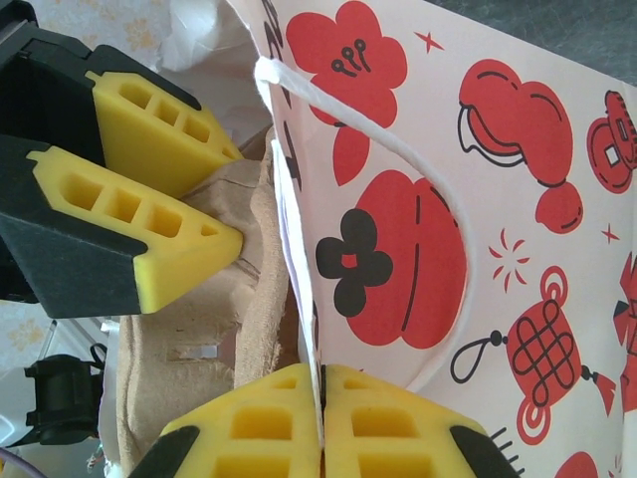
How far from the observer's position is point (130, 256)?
106 millimetres

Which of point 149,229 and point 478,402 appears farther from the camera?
point 478,402

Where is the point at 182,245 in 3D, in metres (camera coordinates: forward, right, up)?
(0.117, -0.042, -0.003)

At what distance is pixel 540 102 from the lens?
192mm

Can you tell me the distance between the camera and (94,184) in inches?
4.32

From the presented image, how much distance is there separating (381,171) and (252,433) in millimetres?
102

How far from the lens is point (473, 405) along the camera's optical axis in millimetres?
152

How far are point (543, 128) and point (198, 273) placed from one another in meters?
0.174

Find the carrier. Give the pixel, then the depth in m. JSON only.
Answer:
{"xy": [190, 330], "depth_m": 0.156}

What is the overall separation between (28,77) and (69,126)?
1.8 centimetres

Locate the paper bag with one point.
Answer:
(418,259)

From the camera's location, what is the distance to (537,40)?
0.327 m

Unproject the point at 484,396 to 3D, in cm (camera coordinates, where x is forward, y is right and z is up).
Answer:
(15.6, 6.5, -6.5)

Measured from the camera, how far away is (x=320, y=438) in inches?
2.47

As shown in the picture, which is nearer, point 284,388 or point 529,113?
point 284,388

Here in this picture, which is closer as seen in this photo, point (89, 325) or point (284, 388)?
point (284, 388)

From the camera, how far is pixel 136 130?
13.6 centimetres

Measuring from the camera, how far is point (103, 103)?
12.9 cm

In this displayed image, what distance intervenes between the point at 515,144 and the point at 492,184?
2.6cm

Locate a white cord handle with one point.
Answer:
[398, 149]
